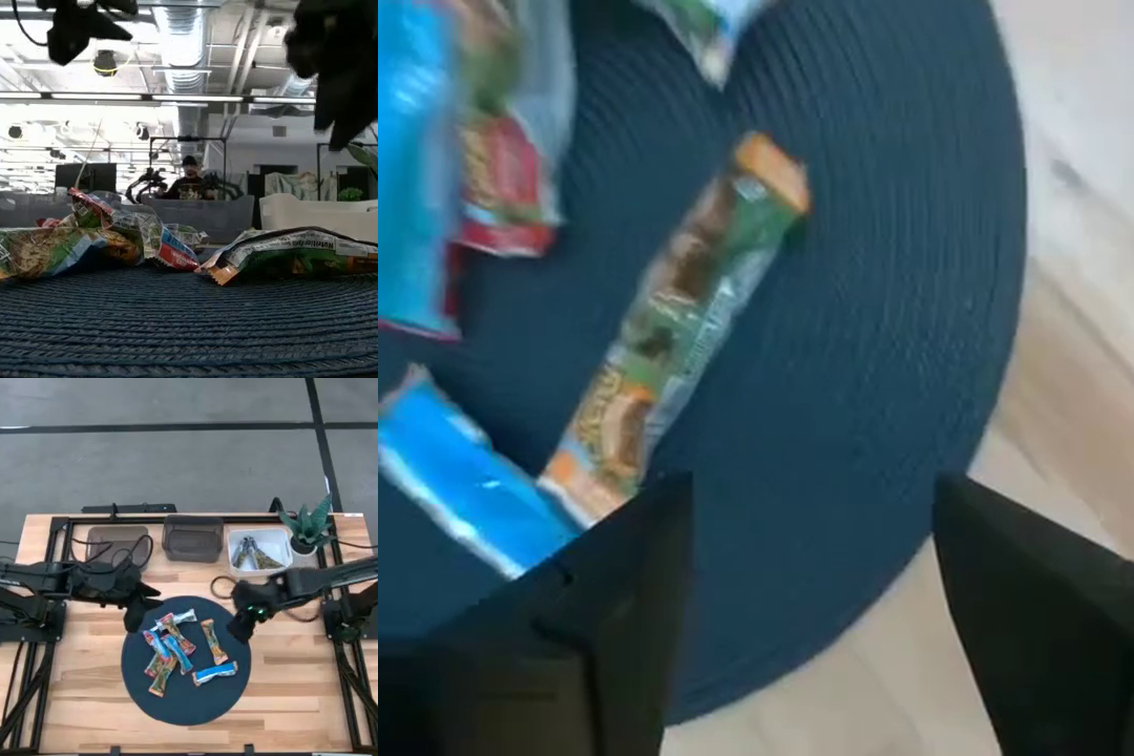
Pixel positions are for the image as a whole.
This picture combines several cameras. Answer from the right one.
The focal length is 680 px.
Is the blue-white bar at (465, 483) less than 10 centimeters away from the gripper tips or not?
no
